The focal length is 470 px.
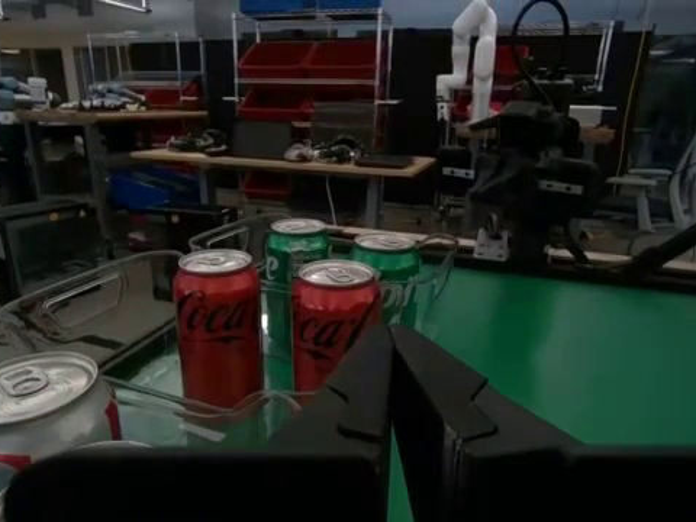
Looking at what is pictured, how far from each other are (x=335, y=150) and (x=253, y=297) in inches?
96.00

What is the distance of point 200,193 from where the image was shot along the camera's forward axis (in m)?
3.309

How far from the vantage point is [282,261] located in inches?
17.56

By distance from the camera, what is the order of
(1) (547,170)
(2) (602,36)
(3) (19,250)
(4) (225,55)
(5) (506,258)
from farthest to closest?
(4) (225,55) > (2) (602,36) > (3) (19,250) > (5) (506,258) > (1) (547,170)

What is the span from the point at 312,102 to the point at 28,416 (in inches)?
141.02

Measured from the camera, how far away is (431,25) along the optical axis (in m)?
3.638

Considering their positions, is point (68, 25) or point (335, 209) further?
point (68, 25)

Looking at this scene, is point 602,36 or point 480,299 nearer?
point 480,299

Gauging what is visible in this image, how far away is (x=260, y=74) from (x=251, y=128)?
96.5 cm

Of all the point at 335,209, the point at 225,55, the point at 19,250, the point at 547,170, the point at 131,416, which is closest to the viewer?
the point at 131,416

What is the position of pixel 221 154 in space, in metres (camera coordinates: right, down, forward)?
(-0.788, -0.661, 2.905)

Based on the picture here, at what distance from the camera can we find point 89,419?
202 mm

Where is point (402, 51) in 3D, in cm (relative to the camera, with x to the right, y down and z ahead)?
(40.4, -156.2, 351.0)

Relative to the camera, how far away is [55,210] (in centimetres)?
254.3

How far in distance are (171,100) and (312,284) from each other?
13.911 feet

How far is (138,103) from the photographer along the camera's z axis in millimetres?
3696

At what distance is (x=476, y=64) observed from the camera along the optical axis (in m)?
2.631

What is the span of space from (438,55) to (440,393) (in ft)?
12.248

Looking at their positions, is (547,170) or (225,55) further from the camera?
(225,55)

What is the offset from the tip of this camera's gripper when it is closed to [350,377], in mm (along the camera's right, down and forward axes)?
(-8, -1, -33)

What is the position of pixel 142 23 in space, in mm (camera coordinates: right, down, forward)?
(-1869, -2158, 4232)

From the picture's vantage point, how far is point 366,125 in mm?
3155

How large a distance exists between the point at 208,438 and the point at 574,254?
2.040 feet

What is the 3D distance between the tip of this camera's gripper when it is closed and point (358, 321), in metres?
0.211

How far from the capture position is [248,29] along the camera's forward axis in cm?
388.9

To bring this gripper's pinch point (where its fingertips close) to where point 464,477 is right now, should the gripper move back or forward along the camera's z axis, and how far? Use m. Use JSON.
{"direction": "back", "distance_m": 0.051}

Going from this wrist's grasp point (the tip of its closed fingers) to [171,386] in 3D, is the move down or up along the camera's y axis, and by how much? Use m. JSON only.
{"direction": "down", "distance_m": 0.094}
